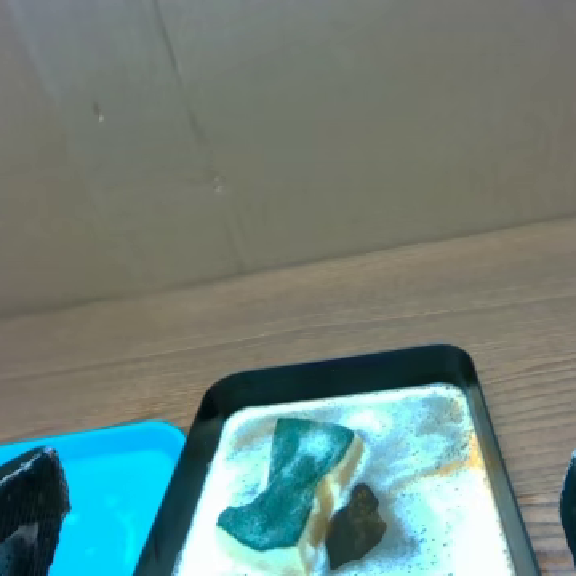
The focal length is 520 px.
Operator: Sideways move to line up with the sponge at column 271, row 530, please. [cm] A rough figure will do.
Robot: Left 2 centimetres.
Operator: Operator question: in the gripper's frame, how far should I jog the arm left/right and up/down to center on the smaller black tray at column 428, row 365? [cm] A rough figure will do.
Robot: Right 8 centimetres and down 13 centimetres.
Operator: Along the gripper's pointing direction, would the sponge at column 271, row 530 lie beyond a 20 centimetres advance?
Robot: No.
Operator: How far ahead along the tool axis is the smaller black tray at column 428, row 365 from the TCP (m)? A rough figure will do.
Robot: 0.24 metres.
